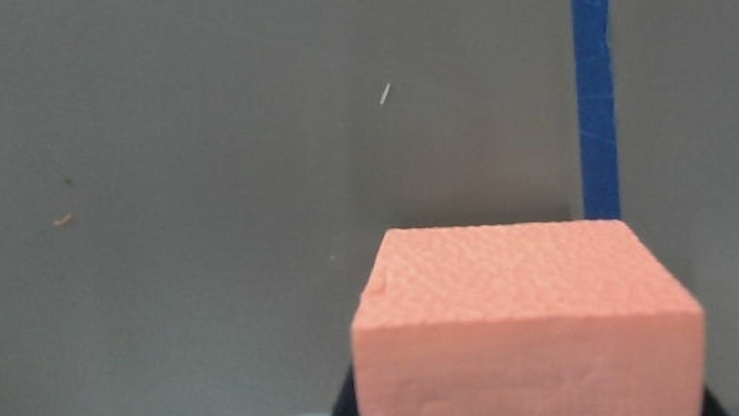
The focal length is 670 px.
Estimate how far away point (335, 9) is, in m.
0.17
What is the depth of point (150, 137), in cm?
17.1
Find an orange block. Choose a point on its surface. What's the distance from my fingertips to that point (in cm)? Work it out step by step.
Where the fingertips would meet: at (513, 372), depth ≈ 16.0 cm
Orange block: at (520, 348), depth ≈ 11.4 cm
Ahead = object depth - fingertip depth = 11.4 - 16.0 = -4.6 cm
Right of the fingertips ≈ -0.2 cm
Down from the fingertips ≈ -2.1 cm
Total distance = √(ahead² + right² + down²) = √((-4.6)² + (-0.2)² + (-2.1)²) = 5.1 cm
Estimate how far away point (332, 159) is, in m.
0.17
